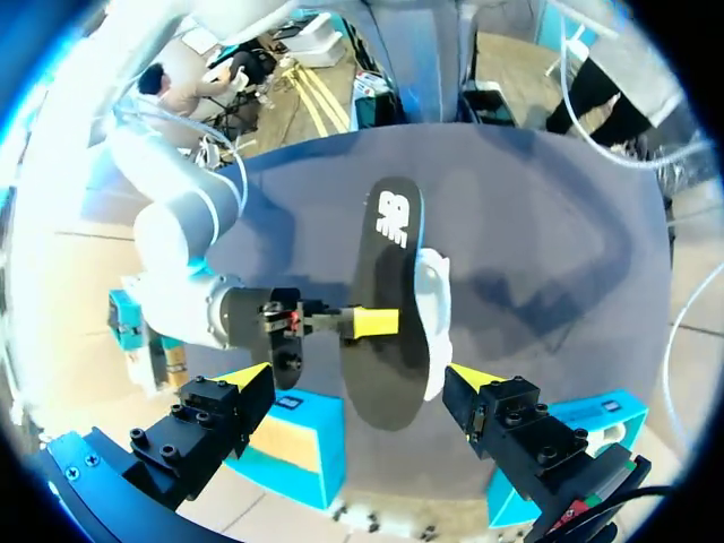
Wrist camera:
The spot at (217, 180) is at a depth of 311mm.
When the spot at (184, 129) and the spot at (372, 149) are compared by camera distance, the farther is the spot at (184, 129).
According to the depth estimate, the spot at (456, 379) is 95mm from the camera.
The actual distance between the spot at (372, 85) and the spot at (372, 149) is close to 773mm.
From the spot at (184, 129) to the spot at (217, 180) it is 1818mm.
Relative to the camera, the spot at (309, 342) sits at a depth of 536mm.
